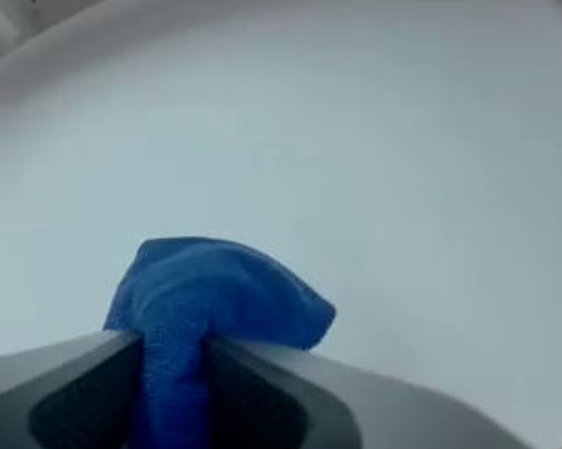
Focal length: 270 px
Prompt: Measure how far the spot at (115, 360) and the cloth at (182, 426) are from each other. Round it. Tell me briefly.
Response: Straight line: 0.04 metres.

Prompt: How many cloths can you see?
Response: There is one cloth.

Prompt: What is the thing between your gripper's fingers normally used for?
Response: It is normally used for wiping and cleaning surfaces.

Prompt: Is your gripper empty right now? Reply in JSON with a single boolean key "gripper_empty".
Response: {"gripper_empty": false}

Prompt: Which of the spot at (155, 360) and the spot at (293, 397) is at the front, depth-wise? Answer in a sentence.
Response: The spot at (293, 397) is nearer the lens.

Prompt: Nearer to camera: the spot at (115, 360), or the spot at (204, 300)? Answer in a sentence.
Response: The spot at (115, 360) is in front.

